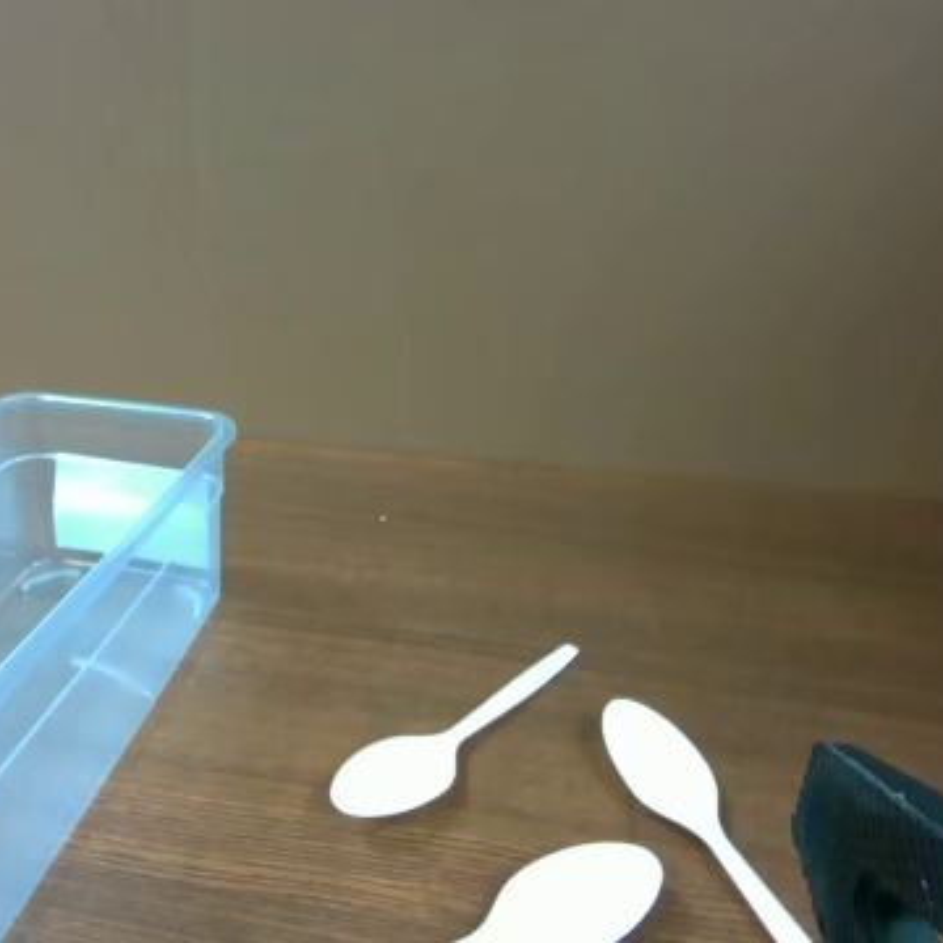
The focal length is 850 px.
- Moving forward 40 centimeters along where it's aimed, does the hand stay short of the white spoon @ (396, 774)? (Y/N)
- N
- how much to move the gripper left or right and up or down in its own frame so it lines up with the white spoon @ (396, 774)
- right by 0.3 centimeters, down by 18.0 centimeters
